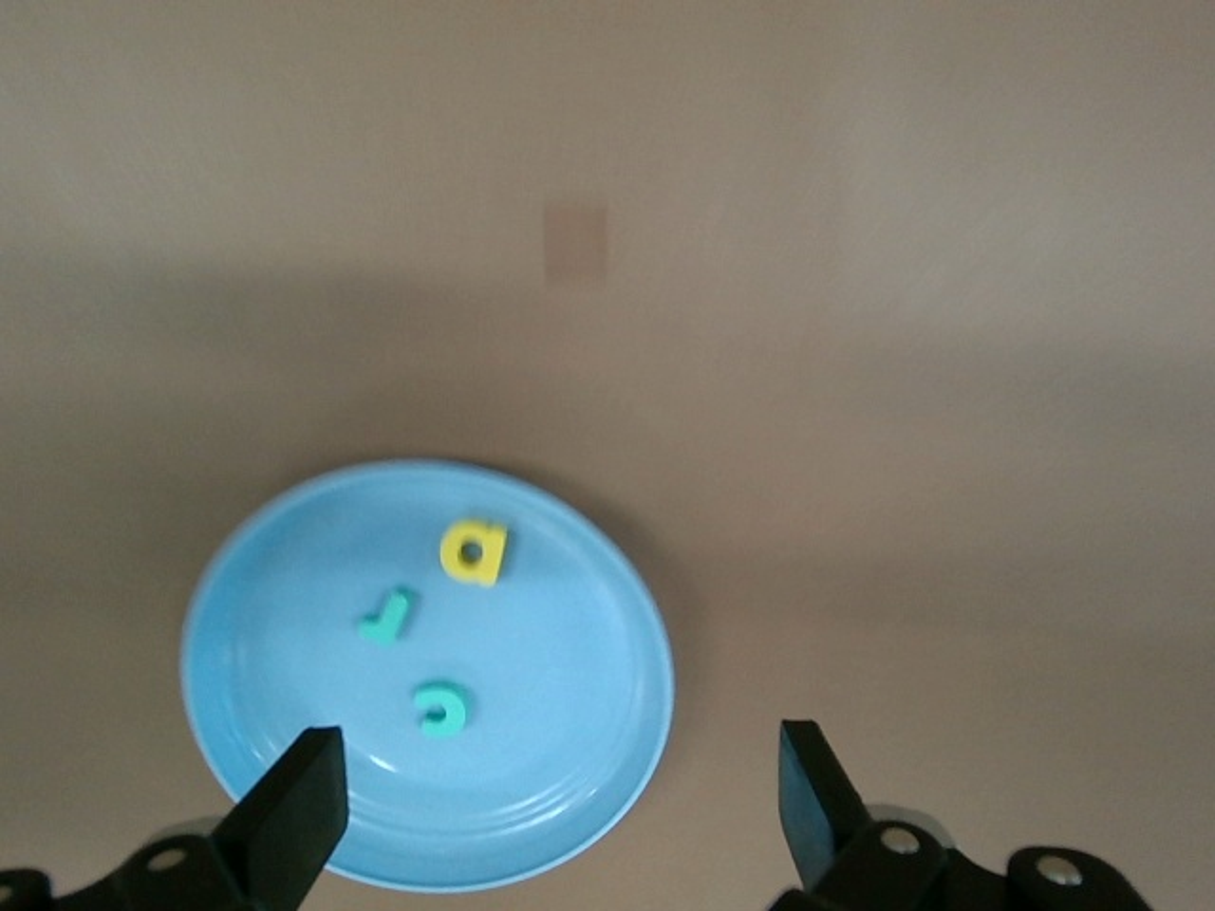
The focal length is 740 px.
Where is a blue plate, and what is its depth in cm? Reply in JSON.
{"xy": [591, 722], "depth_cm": 32.5}
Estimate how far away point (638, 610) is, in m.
0.300
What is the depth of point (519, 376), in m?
0.291
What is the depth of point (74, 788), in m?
0.337
